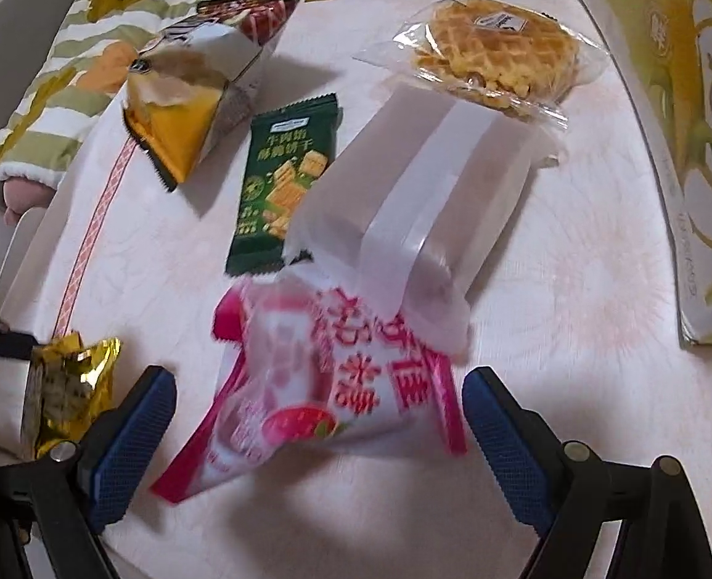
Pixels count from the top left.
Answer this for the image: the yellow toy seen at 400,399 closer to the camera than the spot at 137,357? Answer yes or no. I can't find the yellow toy in this picture.
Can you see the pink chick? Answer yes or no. No.
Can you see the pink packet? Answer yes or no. Yes.
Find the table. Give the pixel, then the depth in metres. 563,279, 0.131 metres
